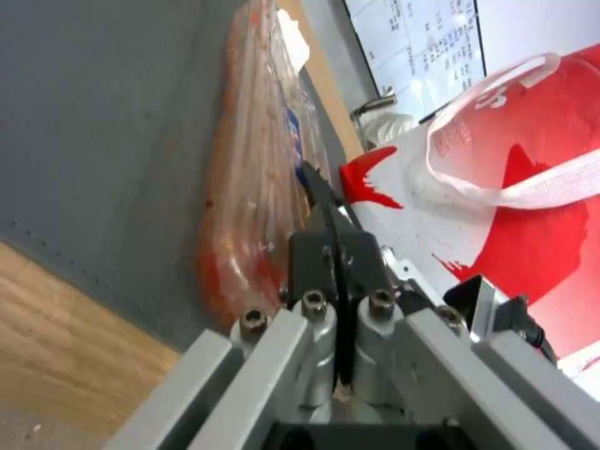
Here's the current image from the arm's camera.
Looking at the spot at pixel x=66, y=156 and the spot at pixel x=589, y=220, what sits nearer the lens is the spot at pixel x=66, y=156.
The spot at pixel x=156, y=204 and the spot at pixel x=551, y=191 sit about 27 centimeters from each other.
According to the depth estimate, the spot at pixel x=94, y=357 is 9 centimeters from the camera.
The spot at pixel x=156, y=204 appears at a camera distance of 12 centimeters.
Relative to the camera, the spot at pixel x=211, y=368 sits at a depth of 7 centimeters.
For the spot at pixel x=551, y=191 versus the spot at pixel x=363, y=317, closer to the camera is the spot at pixel x=363, y=317.
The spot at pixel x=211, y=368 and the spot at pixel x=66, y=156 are 7 centimeters apart.
